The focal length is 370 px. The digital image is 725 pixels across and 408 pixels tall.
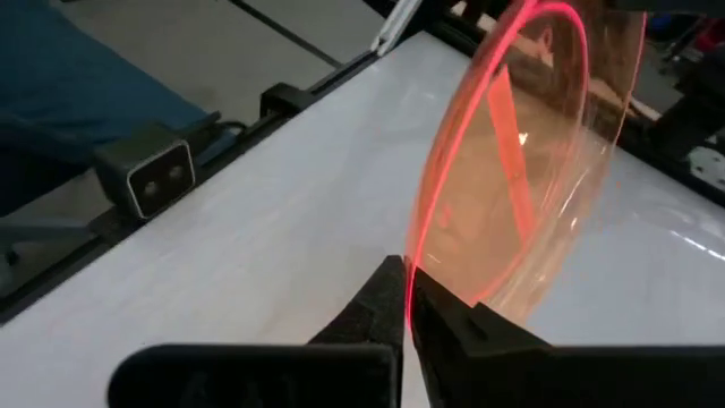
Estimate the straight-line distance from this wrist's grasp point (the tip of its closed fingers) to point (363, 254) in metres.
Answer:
0.150

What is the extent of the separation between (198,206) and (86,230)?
6.2cm

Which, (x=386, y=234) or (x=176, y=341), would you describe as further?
(x=386, y=234)

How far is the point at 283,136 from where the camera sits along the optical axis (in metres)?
0.304

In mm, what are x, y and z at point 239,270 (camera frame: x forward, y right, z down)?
(225, -76, 39)

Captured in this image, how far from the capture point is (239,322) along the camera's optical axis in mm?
207

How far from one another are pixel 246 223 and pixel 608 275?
0.998ft

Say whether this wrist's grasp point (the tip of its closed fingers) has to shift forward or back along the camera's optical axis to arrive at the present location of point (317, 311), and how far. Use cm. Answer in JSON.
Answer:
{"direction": "forward", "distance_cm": 11.5}

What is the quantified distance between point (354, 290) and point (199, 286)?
0.305ft

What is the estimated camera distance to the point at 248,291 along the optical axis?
0.218 m

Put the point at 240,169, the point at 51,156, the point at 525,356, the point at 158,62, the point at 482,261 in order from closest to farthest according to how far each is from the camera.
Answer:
the point at 525,356 → the point at 482,261 → the point at 240,169 → the point at 51,156 → the point at 158,62

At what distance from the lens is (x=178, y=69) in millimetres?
1509

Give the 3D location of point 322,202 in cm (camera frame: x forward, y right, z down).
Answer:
(27.5, -3.1, -0.3)

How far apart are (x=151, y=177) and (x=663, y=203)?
50.5cm

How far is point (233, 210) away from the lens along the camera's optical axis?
24.9 centimetres

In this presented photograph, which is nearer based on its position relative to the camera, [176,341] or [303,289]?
[176,341]

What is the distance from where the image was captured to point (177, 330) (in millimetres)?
195

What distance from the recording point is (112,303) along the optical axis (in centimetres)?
19.4

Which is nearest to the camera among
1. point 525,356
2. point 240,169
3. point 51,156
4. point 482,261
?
point 525,356

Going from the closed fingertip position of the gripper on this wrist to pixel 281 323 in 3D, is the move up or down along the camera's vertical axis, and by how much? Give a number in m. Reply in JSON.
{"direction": "down", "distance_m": 0.049}

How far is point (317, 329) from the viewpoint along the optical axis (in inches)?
8.56

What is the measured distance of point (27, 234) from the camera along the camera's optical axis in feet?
3.001

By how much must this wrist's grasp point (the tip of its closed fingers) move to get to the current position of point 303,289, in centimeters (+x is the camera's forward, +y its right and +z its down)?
(12.0, -4.8, 3.3)

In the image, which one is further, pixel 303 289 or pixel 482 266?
pixel 303 289

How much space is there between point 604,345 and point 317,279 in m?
0.220

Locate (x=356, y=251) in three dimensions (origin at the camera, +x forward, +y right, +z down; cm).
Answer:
(25.8, -0.5, 3.1)
